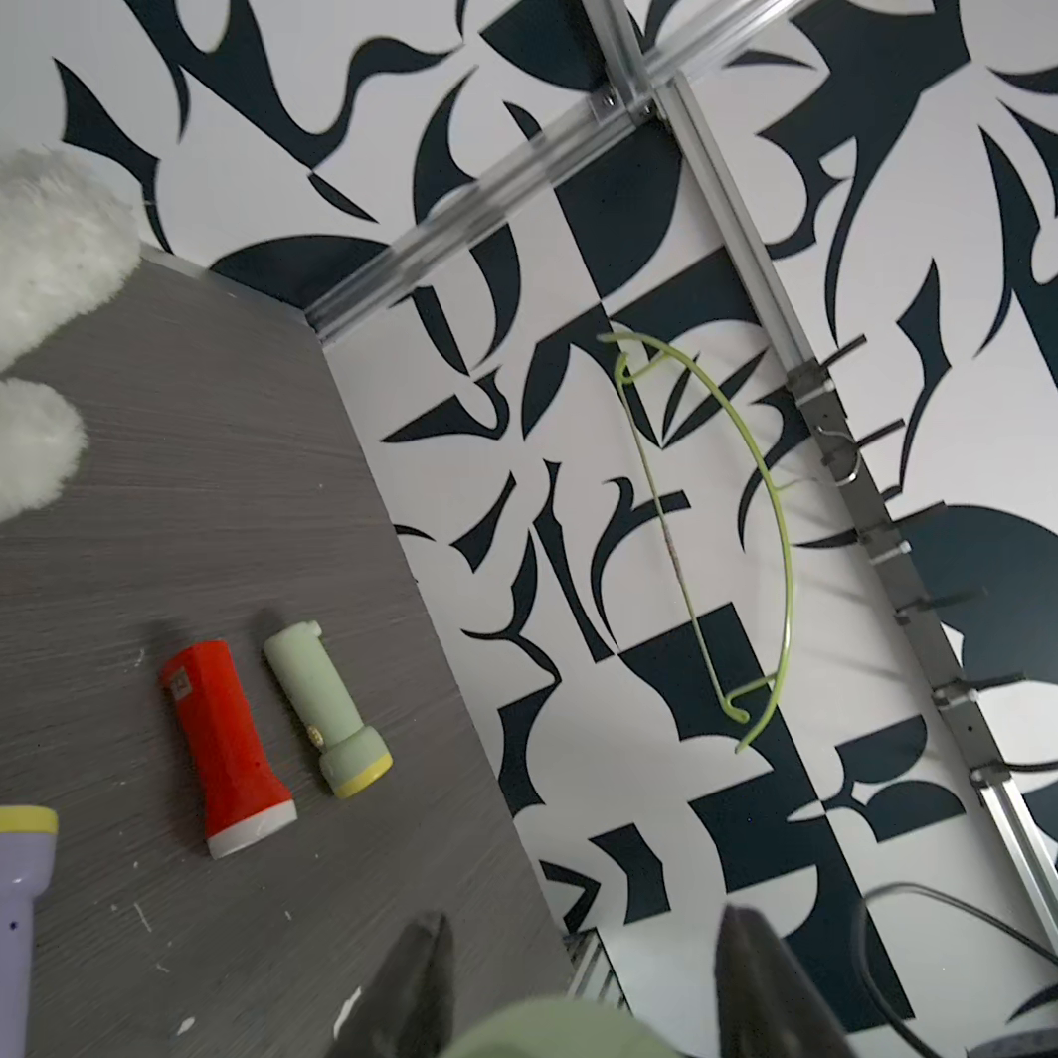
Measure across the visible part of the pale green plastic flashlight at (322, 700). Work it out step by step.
Real size ≈ 12.3 cm
Edges: (283, 629), (368, 784)
Size in the image = √((368 − 283)² + (784 − 629)²) = 177 px
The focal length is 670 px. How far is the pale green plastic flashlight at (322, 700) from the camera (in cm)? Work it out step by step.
Depth = focal length × real size ÷ size in the image = 670 × 12.3 ÷ 177 = 46.6 cm
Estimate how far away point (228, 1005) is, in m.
0.372
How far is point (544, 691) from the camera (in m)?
0.771
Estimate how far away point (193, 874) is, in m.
0.384
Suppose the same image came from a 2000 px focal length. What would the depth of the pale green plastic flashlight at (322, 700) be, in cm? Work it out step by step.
Depth = focal length × real size ÷ size in the image = 2000 × 12.3 ÷ 177 = 139.0 cm
